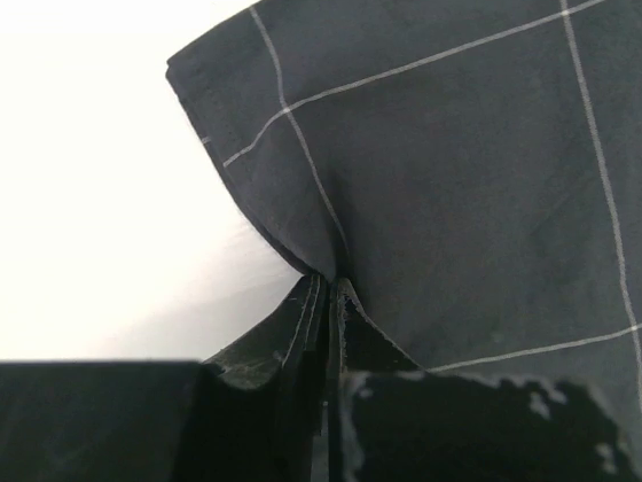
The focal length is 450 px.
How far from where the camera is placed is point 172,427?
0.106 feet

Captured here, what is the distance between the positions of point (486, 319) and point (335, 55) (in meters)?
0.109

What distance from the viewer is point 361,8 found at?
5.68 inches

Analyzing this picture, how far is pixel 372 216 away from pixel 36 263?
0.119 meters

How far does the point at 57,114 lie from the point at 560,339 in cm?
19.3

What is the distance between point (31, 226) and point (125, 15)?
78 mm

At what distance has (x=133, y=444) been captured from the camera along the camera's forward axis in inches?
1.22

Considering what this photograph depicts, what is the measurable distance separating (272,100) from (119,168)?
0.055m

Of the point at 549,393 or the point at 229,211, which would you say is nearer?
the point at 549,393

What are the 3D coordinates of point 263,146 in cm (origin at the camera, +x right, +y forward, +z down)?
(-2.0, 15.6, -3.3)

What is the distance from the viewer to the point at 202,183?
149mm

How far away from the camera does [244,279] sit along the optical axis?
0.152 meters

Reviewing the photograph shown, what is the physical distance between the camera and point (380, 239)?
16.3cm

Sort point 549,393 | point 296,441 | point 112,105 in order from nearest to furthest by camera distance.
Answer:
point 549,393, point 296,441, point 112,105

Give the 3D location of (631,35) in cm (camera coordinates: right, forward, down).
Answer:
(10.3, 14.2, -6.8)

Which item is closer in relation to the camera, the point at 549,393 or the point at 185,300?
the point at 549,393

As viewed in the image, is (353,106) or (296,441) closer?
(296,441)

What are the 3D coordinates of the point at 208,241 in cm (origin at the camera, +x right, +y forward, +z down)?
(-3.7, 15.1, 0.0)

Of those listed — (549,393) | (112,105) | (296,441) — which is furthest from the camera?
(112,105)

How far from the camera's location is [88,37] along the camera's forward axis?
144 millimetres

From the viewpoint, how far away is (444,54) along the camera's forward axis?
5.85 inches

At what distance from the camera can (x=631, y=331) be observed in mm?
161

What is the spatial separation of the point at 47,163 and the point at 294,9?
9.7 centimetres
